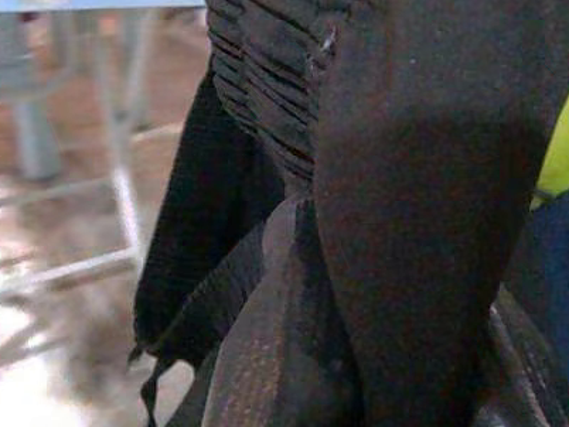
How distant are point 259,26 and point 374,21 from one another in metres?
0.032

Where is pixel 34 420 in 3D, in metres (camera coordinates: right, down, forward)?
(-0.386, 0.320, 0.940)

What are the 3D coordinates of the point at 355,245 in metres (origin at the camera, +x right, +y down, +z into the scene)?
(0.008, 0.003, 0.061)

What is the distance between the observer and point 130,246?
1.085 meters

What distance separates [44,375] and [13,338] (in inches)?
3.83

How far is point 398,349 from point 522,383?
13 mm

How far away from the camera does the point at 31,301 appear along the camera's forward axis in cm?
109.8

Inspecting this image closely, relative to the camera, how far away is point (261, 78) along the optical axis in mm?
99

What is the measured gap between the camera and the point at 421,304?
2.30 inches

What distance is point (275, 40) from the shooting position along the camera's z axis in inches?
3.57

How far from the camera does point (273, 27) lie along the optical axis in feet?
0.297

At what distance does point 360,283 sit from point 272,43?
0.048 meters

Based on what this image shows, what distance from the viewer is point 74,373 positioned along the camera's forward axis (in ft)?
3.301

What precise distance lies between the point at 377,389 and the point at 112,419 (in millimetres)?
992

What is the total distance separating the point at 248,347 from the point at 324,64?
0.130ft

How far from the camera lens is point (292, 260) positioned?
0.215 feet

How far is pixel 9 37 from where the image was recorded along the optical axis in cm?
93.2

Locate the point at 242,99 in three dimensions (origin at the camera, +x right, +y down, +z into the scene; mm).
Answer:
(-8, -21, 108)
